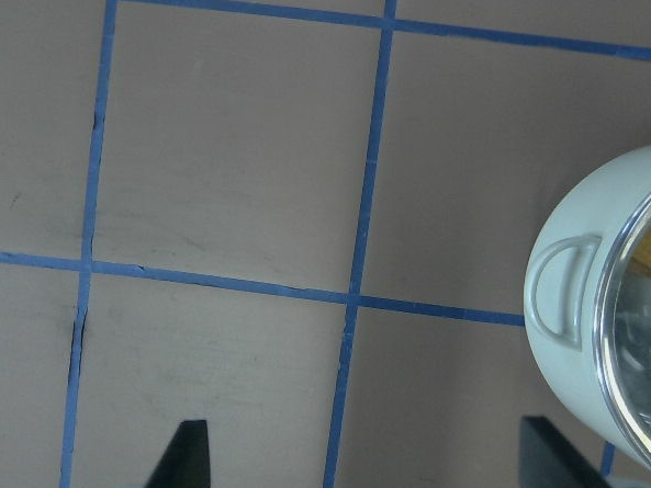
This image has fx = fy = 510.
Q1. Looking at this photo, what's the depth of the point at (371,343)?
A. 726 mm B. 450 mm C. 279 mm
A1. B

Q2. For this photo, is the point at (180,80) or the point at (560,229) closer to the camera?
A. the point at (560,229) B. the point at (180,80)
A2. A

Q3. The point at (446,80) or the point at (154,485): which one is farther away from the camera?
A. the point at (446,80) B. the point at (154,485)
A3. A

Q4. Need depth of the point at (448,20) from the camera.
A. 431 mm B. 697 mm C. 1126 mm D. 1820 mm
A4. A

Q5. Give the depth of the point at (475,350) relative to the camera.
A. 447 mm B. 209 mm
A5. A

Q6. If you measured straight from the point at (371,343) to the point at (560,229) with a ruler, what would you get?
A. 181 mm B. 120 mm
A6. A

